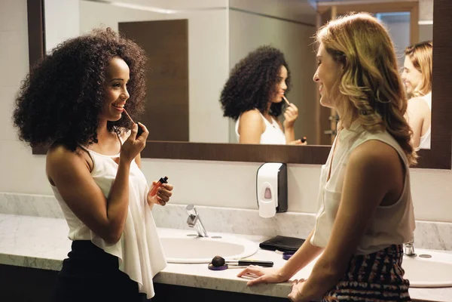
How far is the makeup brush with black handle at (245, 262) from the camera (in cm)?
177.4
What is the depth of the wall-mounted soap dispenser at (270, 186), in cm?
212.3
